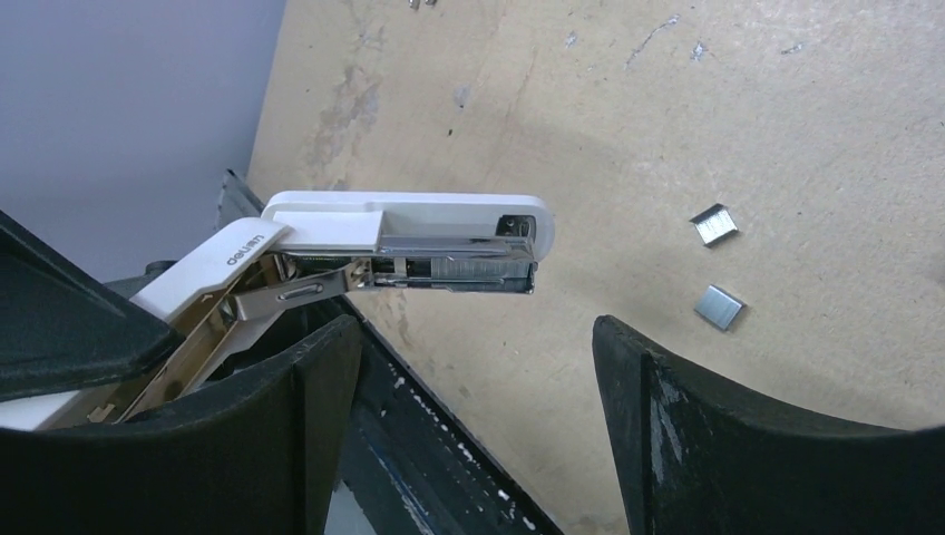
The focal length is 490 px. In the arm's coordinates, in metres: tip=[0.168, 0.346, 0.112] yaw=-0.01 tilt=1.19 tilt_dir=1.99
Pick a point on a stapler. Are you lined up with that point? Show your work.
Stapler: at (407, 236)
Going straight down, the gripper lands at: (639, 326)
Gap right in the picture: about -0.025 m
Gap up in the picture: about 0.031 m
Picture right, in the arm's axes = (cos(yaw), sin(yaw)) = (cos(-0.01), sin(-0.01)) = (1.000, -0.010)
Picture up, in the arm's axes = (-sin(yaw), cos(yaw)) = (0.010, 1.000)
Move = gap right * picture right + gap up * picture up = -0.025 * (1.000, -0.010) + 0.031 * (0.010, 1.000) = (-0.025, 0.031) m
Goal = tip + move = (0.168, 0.346) + (-0.025, 0.031) = (0.143, 0.377) m
Distance to move = sqrt((-0.025)^2 + 0.031^2) = 0.040 m
Lined up (within 0.02 m)? 0.040 >= 0.02, so no
